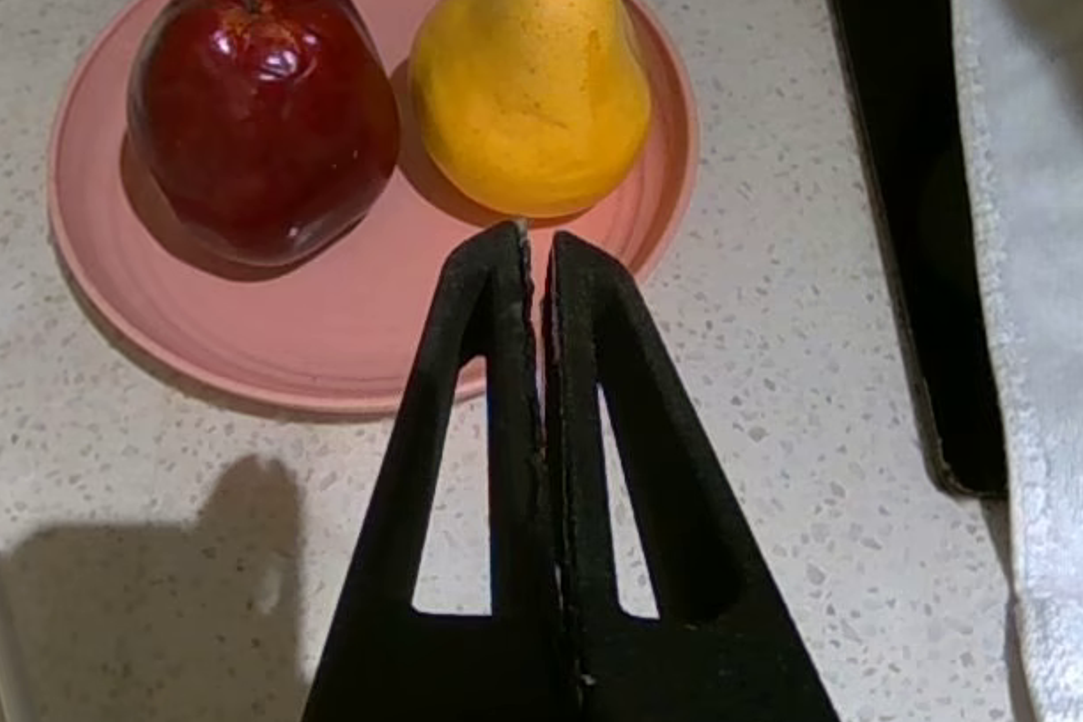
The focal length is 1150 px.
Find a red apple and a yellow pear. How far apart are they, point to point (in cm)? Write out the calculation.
Red apple: at (257, 108), depth ≈ 28.2 cm
Yellow pear: at (531, 80), depth ≈ 29.7 cm
Difference across the image ≈ 7.0 cm
Depth difference = 29.7 - 28.2 = 1.5 cm
Total distance = √(difference across the image² + depth difference²) = √(7.0² + 1.5²) = 7.2 cm
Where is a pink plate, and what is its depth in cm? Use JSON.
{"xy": [337, 324], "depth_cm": 32.9}
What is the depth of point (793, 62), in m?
0.39
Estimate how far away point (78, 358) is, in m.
0.33
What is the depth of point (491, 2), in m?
0.30
